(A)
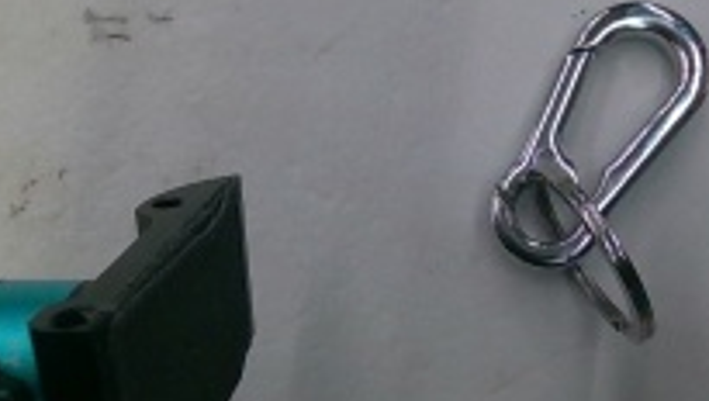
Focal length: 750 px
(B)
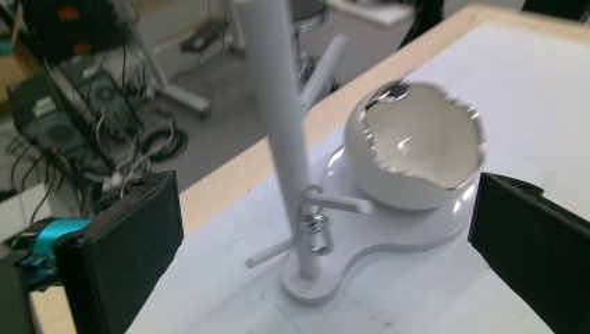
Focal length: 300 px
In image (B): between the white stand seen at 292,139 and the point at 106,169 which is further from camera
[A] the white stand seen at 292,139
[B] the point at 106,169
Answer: B
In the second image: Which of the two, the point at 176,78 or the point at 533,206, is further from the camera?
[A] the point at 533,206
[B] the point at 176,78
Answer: B
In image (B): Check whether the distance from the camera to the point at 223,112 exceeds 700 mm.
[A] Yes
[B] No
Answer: A
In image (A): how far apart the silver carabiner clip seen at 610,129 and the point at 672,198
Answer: 16 mm
